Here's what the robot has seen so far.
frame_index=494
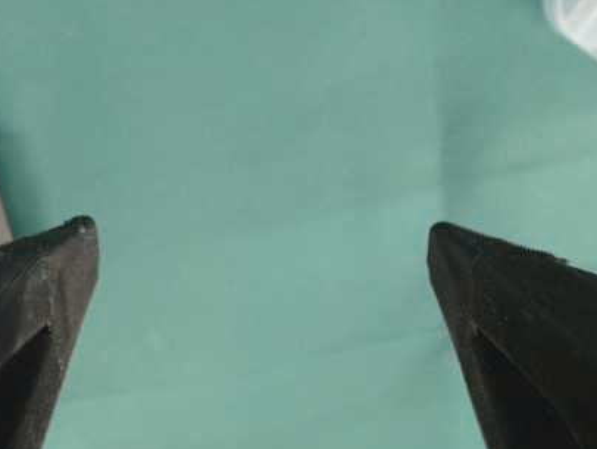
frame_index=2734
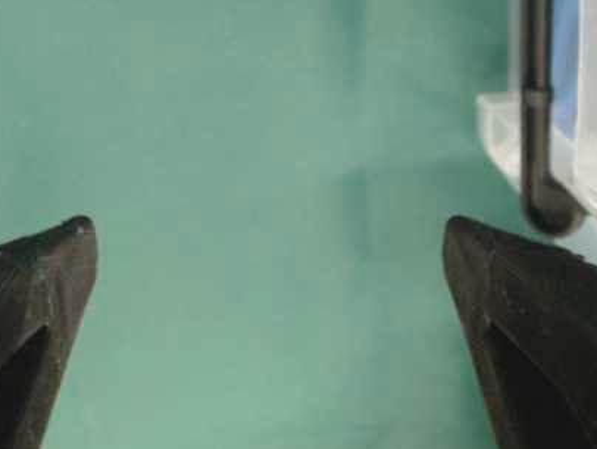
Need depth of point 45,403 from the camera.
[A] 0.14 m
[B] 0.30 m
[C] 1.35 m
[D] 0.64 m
A
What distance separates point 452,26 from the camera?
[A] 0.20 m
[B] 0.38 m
B
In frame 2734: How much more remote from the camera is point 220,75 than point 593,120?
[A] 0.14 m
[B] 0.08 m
A
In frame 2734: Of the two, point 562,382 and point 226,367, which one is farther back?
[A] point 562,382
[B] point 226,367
B
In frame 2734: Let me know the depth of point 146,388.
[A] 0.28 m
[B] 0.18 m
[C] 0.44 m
C
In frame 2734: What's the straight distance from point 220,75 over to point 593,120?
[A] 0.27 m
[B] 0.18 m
B
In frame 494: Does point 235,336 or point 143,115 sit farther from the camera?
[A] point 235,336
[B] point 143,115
A
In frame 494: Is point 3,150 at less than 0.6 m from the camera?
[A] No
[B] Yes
B
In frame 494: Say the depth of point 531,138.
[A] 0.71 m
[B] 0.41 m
B
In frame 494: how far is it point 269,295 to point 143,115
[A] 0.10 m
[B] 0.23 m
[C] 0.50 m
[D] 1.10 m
A
